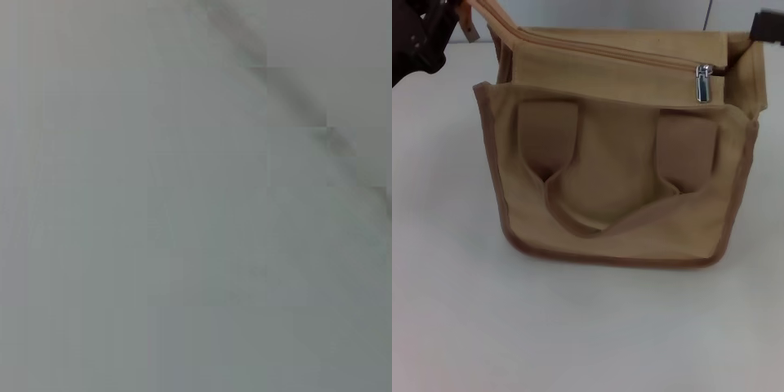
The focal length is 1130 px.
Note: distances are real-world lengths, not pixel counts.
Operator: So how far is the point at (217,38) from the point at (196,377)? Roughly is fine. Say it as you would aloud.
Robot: three hundred one millimetres
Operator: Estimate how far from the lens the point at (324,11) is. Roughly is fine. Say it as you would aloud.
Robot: nine hundred thirty-four millimetres
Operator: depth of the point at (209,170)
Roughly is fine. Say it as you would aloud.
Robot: nine hundred sixty-four millimetres
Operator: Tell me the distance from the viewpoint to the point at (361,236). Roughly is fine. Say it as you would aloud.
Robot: nine hundred sixty-seven millimetres
